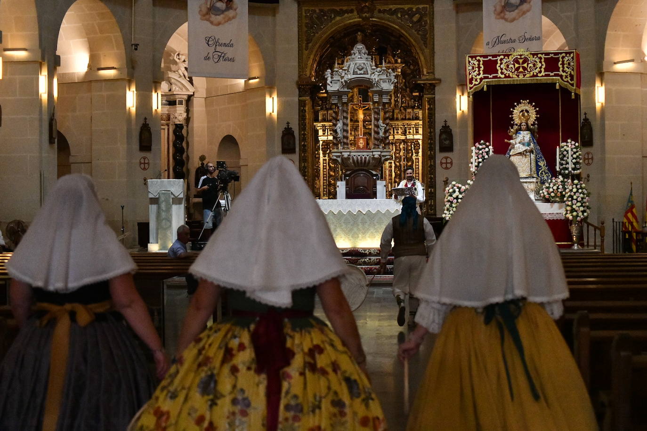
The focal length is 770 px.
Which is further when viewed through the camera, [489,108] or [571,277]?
[489,108]

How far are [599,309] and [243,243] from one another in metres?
3.35

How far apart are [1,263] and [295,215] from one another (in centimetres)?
705

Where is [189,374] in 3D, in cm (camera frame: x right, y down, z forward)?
(-50, 60, 291)

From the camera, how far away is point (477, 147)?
1462 cm

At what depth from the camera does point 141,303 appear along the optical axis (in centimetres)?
354

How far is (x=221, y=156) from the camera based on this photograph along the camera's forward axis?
802 inches

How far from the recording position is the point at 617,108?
1709 centimetres

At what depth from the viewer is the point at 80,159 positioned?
59.2ft

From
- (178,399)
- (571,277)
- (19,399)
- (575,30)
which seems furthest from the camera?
(575,30)

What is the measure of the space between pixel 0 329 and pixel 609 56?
15783 mm

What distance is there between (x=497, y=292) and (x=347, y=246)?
10777 mm

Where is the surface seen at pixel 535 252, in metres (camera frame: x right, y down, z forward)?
(0.97, 0.17, 3.55)

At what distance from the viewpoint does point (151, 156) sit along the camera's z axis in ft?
57.8

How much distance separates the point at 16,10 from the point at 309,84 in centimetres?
660

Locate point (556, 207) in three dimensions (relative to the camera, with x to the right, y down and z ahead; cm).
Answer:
(431, -14, 1434)

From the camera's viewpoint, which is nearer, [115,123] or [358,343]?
[358,343]

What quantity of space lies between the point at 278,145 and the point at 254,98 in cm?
155

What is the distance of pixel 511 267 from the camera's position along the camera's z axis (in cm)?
351

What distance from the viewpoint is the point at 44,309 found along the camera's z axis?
3531 millimetres

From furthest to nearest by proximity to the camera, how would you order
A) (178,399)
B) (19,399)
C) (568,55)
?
(568,55) → (19,399) → (178,399)

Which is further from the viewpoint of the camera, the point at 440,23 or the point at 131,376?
the point at 440,23

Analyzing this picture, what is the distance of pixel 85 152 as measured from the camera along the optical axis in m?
18.0
